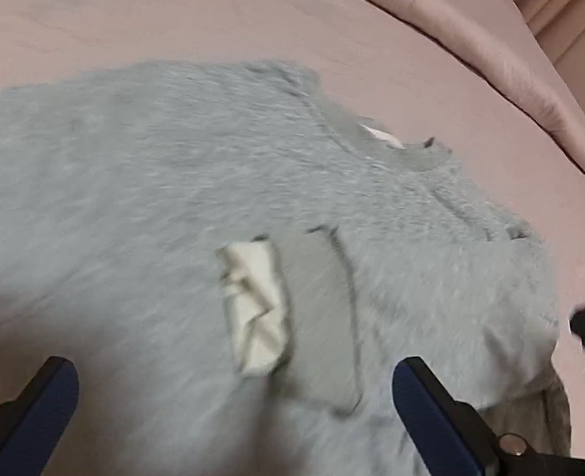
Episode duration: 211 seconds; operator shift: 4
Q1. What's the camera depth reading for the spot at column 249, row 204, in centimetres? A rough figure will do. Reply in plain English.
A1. The spot at column 249, row 204 lies at roughly 21 cm from the camera.

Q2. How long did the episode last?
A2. The episode lasted 211 seconds.

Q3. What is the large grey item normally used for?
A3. Wearing as clothing

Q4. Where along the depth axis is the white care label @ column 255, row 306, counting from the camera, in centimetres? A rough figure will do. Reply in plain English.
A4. The distance between the camera and the white care label @ column 255, row 306 comes out to 18 cm.

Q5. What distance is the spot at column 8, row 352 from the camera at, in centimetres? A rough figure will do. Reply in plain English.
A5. The spot at column 8, row 352 sits 12 cm from the camera.

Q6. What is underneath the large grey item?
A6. A pink fabric surface

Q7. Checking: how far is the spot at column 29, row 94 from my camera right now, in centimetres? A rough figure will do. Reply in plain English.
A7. The spot at column 29, row 94 appears at a camera distance of 18 cm.

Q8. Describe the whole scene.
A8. A grey garment lies spread out on a pink fabric surface. A cream-white tag and a grey tag sit side by side on it near the middle of the view. Dark gripper parts show along the bottom and right edges.

